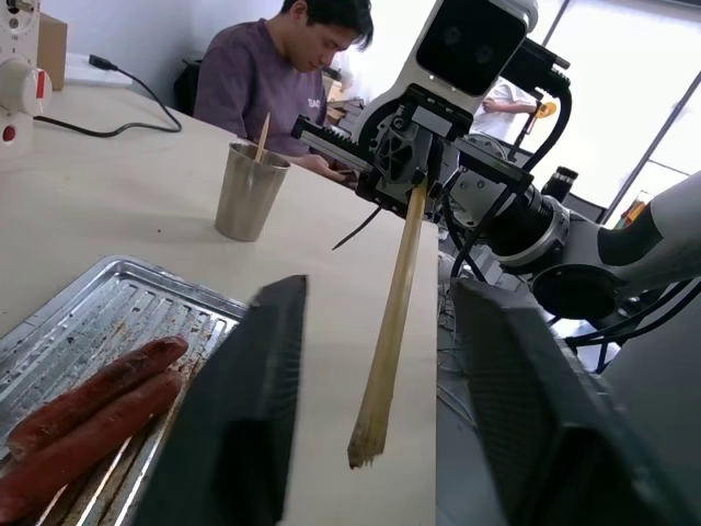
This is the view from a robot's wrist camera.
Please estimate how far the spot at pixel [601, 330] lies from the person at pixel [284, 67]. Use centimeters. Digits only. 108.7
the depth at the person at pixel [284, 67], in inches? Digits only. 46.1
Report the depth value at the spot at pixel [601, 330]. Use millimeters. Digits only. 347
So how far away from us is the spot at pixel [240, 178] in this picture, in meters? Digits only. 0.422
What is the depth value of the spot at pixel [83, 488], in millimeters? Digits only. 173
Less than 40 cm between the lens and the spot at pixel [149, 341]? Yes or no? Yes.
